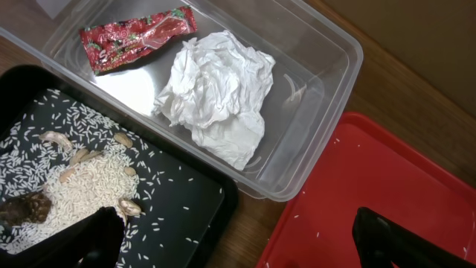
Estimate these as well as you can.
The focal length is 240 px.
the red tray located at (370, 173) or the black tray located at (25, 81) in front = The black tray
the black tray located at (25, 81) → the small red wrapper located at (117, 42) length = 4.1 inches
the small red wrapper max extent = 5.3 inches
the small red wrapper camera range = 11.3 inches
